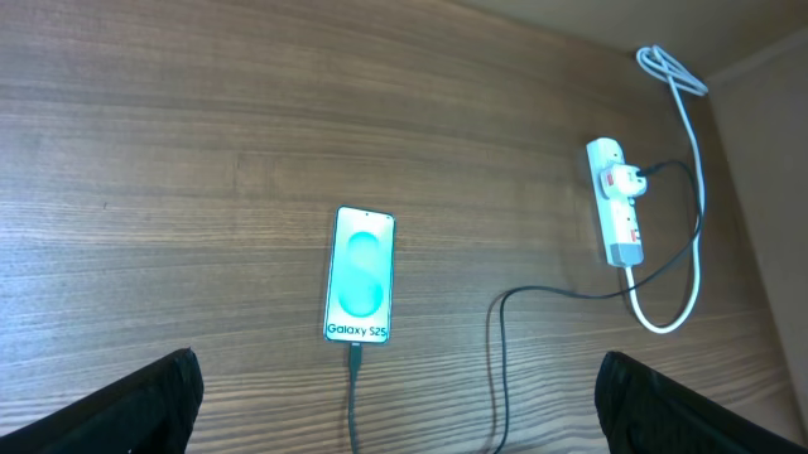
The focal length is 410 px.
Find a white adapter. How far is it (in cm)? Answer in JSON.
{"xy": [619, 184], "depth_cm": 59.8}
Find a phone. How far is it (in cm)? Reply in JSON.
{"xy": [360, 275], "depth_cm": 44.4}
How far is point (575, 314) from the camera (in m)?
0.568
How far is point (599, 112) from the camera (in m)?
0.703
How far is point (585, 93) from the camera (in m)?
0.701
